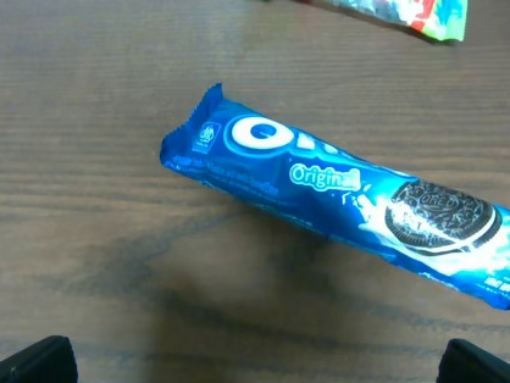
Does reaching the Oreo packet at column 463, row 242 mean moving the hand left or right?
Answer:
Should be right.
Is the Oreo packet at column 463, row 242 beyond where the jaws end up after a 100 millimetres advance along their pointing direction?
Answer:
No
